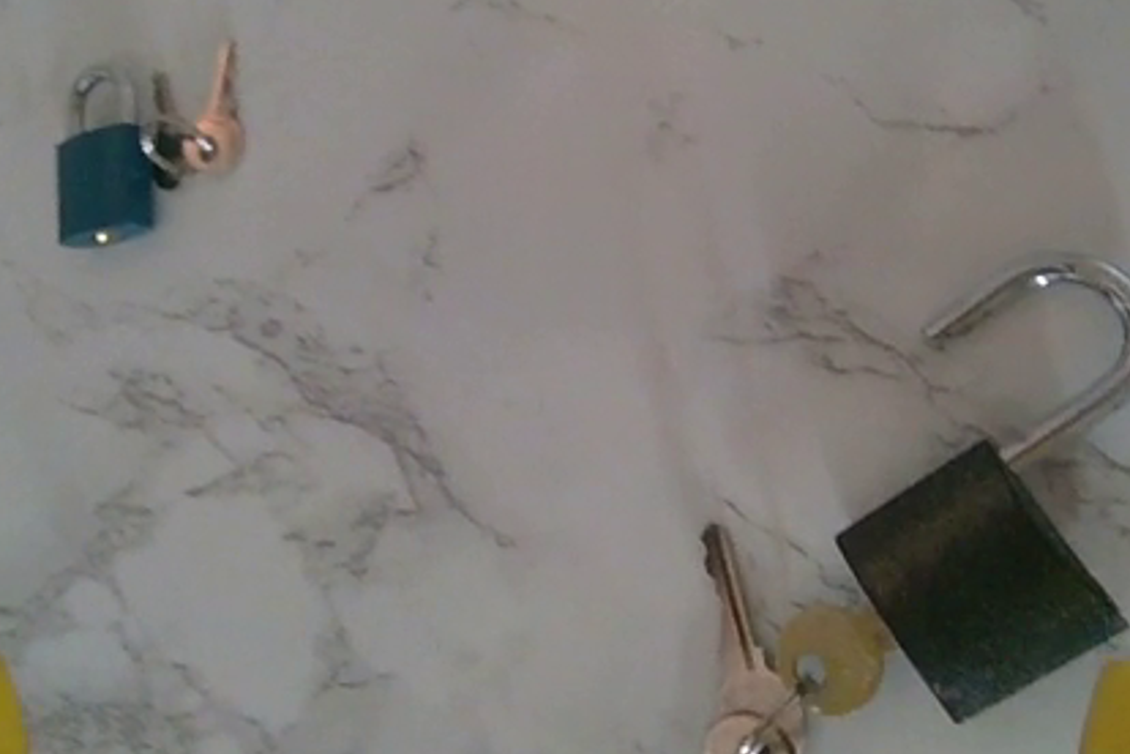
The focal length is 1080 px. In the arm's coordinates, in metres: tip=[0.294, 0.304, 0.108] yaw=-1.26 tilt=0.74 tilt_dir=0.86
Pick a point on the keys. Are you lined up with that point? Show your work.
Keys: at (741, 725)
Where the gripper would land, going straight down: (795, 615)
Gap right in the image ~ -0.011 m
Gap up in the image ~ -0.018 m
Image right, in the arm's axes = (cos(yaw), sin(yaw)) = (cos(-1.26), sin(-1.26)) = (0.306, -0.952)
Image up, in the arm's axes = (-sin(yaw), cos(yaw)) = (0.952, 0.306)
Move = gap right * image right + gap up * image up = -0.011 * (0.306, -0.952) + (-0.018) * (0.952, 0.306) = (-0.021, 0.005) m
Target = tip + move = (0.294, 0.304) + (-0.021, 0.005) = (0.273, 0.309) m
Distance to move = sqrt((-0.021)**2 + 0.005**2) = 0.022 m
Lined up (within 0.02 m)? 0.022 >= 0.02, so no
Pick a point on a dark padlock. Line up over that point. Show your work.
Dark padlock: at (981, 577)
Where the gripper would land, going straight down: (795, 615)
Gap right in the image ~ 0.029 m
Gap up in the image ~ 0.008 m
Image right, in the arm's axes = (cos(yaw), sin(yaw)) = (cos(-1.26), sin(-1.26)) = (0.306, -0.952)
Image up, in the arm's axes = (-sin(yaw), cos(yaw)) = (0.952, 0.306)
Move = gap right * image right + gap up * image up = 0.029 * (0.306, -0.952) + 0.008 * (0.952, 0.306) = (0.016, -0.025) m
Target = tip + move = (0.294, 0.304) + (0.016, -0.025) = (0.310, 0.279) m
Distance to move = sqrt(0.016**2 + (-0.025)**2) = 0.030 m
Lined up to begin with (within 0.02 m)? 0.030 >= 0.02, so no
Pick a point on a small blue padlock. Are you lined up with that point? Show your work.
Small blue padlock: at (96, 189)
Where the gripper would land, going straight down: (795, 615)
Gap right in the image ~ -0.153 m
Gap up in the image ~ 0.087 m
Image right, in the arm's axes = (cos(yaw), sin(yaw)) = (cos(-1.26), sin(-1.26)) = (0.306, -0.952)
Image up, in the arm's axes = (-sin(yaw), cos(yaw)) = (0.952, 0.306)
Move = gap right * image right + gap up * image up = -0.153 * (0.306, -0.952) + 0.087 * (0.952, 0.306) = (0.036, 0.172) m
Target = tip + move = (0.294, 0.304) + (0.036, 0.172) = (0.330, 0.476) m
Distance to move = sqrt(0.036**2 + 0.172**2) = 0.176 m
Lined up (within 0.02 m)? 0.176 >= 0.02, so no
